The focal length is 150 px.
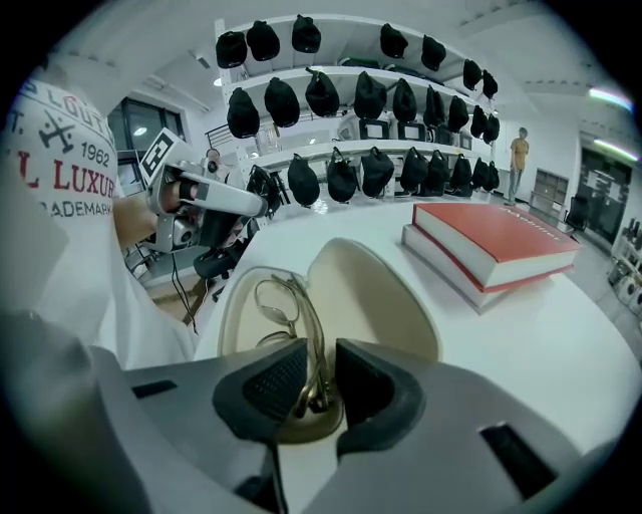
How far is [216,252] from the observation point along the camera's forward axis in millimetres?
1170

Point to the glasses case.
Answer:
(372, 291)

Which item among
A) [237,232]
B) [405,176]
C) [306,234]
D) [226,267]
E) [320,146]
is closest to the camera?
[237,232]

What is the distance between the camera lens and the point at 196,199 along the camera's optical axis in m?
0.132

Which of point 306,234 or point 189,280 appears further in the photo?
point 189,280

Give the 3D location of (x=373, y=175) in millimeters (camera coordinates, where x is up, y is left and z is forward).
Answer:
(440, -264, 687)

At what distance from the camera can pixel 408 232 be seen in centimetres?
22.3

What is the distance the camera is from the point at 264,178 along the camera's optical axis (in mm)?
661

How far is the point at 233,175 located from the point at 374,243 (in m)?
1.376

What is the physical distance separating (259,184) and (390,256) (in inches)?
27.79

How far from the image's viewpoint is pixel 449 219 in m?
0.147

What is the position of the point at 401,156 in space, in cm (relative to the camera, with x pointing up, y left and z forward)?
(64.9, -49.1, 75.6)

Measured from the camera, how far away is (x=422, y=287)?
0.543 feet

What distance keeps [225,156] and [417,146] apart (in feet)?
21.281

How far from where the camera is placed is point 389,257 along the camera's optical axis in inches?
9.01

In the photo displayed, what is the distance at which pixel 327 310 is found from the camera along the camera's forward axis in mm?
148

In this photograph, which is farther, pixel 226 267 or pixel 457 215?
pixel 226 267

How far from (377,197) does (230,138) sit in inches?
249.89
